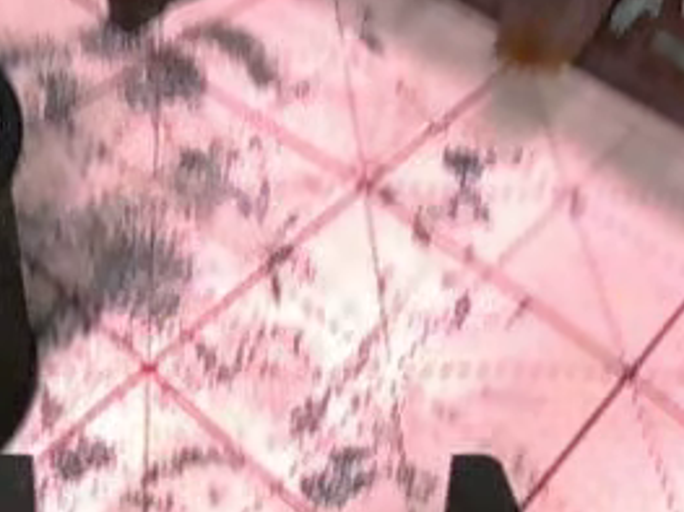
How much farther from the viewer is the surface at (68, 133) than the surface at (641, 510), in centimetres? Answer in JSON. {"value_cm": 6.4}
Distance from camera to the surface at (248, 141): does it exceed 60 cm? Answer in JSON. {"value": false}
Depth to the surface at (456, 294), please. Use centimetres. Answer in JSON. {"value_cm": 34.4}
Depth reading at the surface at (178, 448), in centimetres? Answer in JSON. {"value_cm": 29.1}
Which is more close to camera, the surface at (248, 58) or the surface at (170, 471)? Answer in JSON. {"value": "surface at (170, 471)"}
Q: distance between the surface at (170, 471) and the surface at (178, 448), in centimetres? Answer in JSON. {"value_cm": 0.8}
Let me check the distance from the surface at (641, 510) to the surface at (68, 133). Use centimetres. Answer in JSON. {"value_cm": 22.4}
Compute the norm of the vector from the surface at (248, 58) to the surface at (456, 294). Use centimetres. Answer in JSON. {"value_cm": 13.5}
